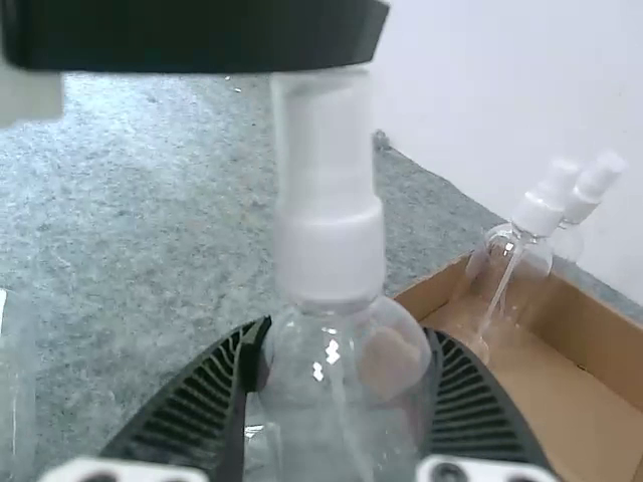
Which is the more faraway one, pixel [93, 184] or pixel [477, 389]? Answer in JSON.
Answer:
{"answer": "pixel [93, 184]"}
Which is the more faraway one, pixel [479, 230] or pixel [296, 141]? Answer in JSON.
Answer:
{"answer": "pixel [479, 230]"}
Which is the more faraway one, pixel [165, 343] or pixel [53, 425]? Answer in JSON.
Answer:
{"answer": "pixel [165, 343]"}
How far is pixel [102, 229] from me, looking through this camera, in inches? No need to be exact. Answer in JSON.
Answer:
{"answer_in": 13}
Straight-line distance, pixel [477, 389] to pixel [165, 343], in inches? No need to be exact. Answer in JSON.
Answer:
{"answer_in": 8}
